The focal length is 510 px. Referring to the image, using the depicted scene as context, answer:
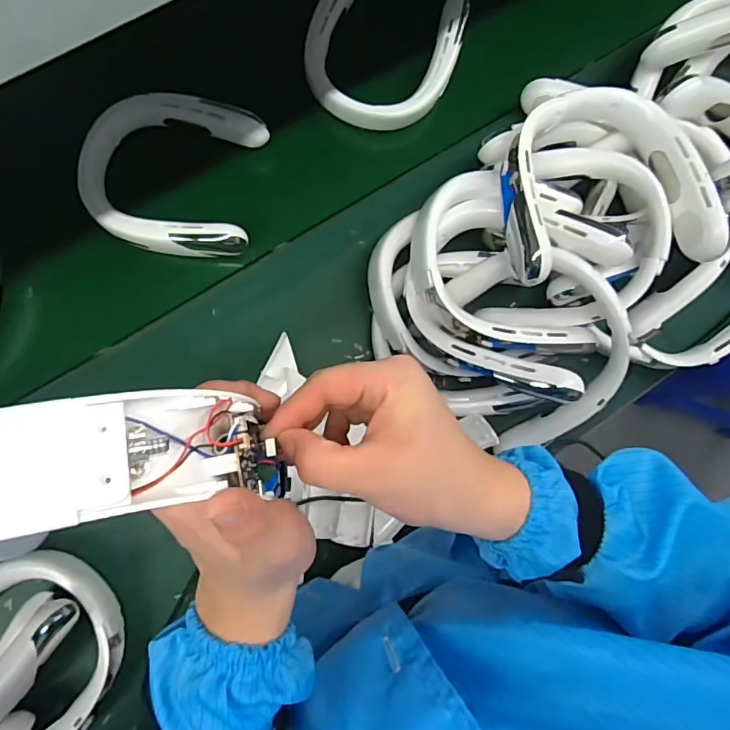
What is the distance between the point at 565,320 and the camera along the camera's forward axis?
1.865 ft

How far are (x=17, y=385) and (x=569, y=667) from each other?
730 mm

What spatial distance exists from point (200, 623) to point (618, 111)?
1.963ft

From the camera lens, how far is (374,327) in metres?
0.583

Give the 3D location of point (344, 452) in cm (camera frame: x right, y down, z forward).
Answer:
(-0.9, 3.9, 23.7)

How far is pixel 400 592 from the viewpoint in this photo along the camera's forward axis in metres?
0.413

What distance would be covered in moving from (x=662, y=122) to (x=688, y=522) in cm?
44.4

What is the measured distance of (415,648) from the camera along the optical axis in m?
0.303

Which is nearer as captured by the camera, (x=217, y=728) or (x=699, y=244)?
(x=217, y=728)

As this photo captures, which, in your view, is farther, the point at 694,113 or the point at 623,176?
the point at 694,113

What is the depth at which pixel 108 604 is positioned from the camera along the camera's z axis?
547 millimetres

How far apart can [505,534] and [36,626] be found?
0.460m

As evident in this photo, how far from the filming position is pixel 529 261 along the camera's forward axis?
1.524 ft

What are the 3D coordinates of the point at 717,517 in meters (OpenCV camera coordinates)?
(0.182, 0.078, 0.274)

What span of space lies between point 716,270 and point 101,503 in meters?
0.655

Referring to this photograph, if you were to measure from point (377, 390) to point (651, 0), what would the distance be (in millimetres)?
935

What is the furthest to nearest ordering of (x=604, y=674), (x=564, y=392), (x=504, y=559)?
(x=564, y=392) → (x=504, y=559) → (x=604, y=674)

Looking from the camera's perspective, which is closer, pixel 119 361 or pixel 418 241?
pixel 418 241

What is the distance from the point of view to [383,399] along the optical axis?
0.240 m

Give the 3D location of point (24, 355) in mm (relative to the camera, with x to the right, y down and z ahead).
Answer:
(-468, -15, 694)

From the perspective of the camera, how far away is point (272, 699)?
0.253 metres

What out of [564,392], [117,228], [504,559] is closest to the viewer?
[504,559]

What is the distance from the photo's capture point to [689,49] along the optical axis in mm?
585
